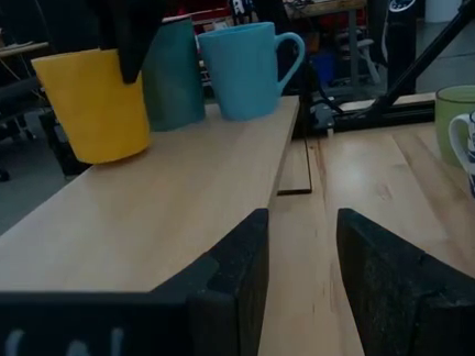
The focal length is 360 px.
> Is the gap between the fingertips and the orange mug seen at x=92, y=101 smaller than 20 inches? Write 1 for yes and 0 for no.
1
